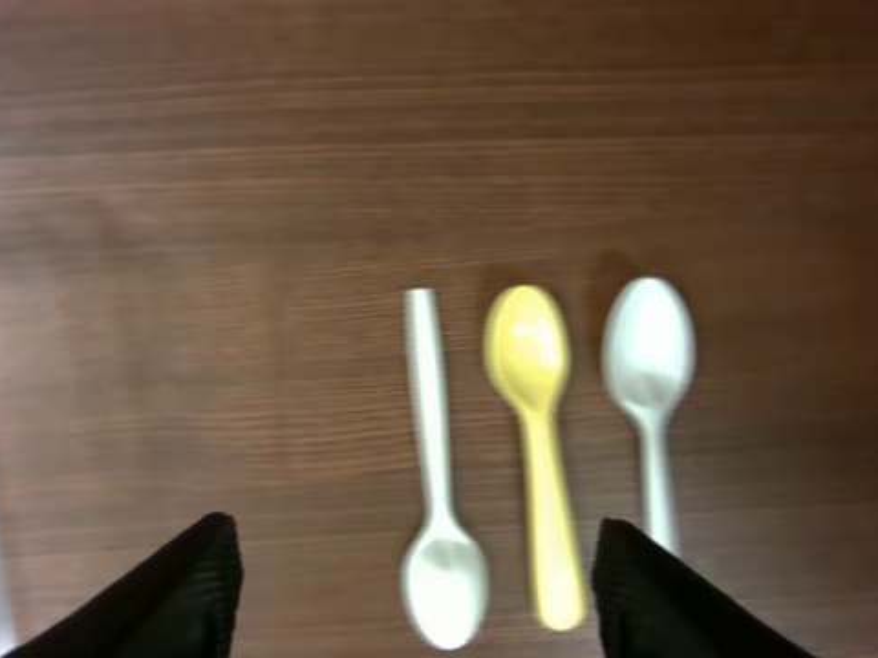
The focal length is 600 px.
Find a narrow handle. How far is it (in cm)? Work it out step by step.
Position in the image: (556, 573)
Edges: (529, 524), (573, 519)
Size in pixels = √((573 - 529)² + (524 - 519)²) = 44 px
Physical size ≈ 2.0 cm
Depth = focal length × physical size / size in pixels = 600 × 2.0 / 44 = 27.3 cm
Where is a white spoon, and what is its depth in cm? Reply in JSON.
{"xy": [650, 350], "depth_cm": 25.6}
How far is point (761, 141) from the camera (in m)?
0.264
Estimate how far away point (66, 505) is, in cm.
25.7
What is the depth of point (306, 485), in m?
0.263
